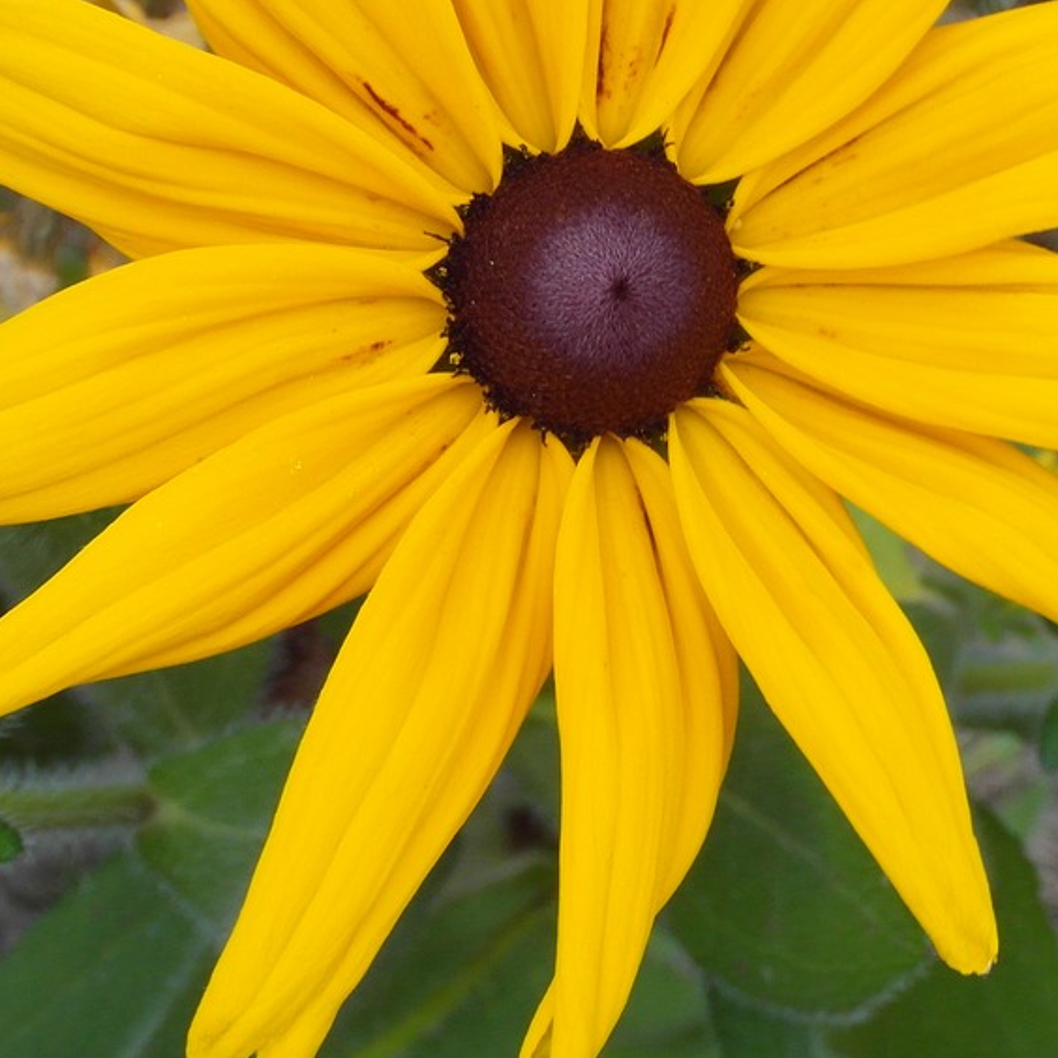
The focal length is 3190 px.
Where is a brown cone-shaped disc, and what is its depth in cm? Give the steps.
Pixel: (589, 291)
Opposite edges: (511, 413), (672, 169)
Apparent size = sqrt((672 - 511)^2 + (413 - 169)^2) = 292 px
True size ≈ 2.0 cm
Depth = focal length * true size / apparent size = 3190 * 2.0 / 292 = 21.8 cm
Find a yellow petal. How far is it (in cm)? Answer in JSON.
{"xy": [92, 396], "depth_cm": 20.3}
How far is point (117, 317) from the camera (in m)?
0.203
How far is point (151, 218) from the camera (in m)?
0.212
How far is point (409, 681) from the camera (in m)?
0.207
